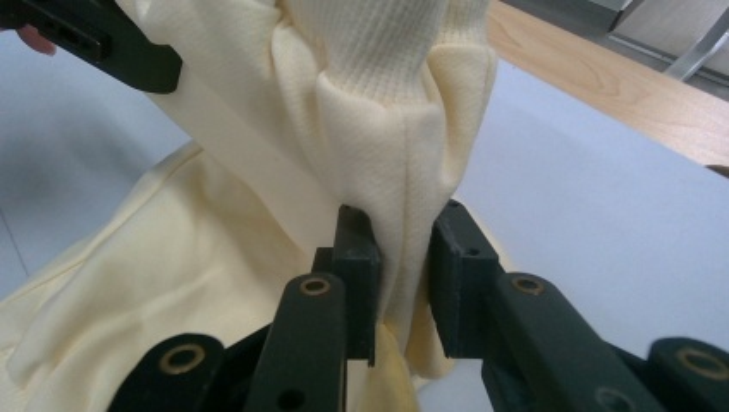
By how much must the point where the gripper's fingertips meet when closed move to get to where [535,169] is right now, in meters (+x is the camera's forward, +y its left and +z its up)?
(0.097, -0.087, 0.027)

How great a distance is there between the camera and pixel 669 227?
18.6cm

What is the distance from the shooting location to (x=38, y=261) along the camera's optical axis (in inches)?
7.29

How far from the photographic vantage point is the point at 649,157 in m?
0.212

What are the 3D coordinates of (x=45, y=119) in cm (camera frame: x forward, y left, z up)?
(24.2, 20.7, 5.6)

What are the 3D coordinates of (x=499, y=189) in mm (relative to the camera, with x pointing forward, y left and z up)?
(202, -73, 8)

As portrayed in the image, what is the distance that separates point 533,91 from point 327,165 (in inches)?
8.28

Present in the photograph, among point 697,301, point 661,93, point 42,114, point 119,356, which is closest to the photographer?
point 119,356

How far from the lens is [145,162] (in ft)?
0.724

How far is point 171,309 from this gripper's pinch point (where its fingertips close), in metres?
0.102

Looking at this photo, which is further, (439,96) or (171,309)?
(171,309)

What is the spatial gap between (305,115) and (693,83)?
152.4cm

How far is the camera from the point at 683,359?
0.054 meters

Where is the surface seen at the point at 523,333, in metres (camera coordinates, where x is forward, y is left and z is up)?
(0.057, -0.024, -0.020)

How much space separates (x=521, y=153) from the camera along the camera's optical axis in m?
0.216

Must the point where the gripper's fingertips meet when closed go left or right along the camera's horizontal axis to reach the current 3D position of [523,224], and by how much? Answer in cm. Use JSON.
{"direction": "right", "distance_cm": 7.2}

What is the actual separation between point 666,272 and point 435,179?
0.160m

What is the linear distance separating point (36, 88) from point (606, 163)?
37.2cm

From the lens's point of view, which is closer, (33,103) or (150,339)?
(150,339)

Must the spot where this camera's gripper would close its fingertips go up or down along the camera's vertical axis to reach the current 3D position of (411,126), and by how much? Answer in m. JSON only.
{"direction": "up", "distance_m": 0.022}

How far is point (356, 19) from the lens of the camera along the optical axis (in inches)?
2.68

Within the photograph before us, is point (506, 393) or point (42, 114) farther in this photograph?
point (42, 114)

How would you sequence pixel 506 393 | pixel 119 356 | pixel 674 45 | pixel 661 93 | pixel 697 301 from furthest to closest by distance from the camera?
pixel 674 45 > pixel 661 93 > pixel 697 301 > pixel 119 356 > pixel 506 393

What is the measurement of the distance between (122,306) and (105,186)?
0.315ft

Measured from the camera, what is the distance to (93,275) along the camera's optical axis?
0.466ft

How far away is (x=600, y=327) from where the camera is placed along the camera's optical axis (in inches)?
6.32

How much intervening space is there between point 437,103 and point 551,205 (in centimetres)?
14.7
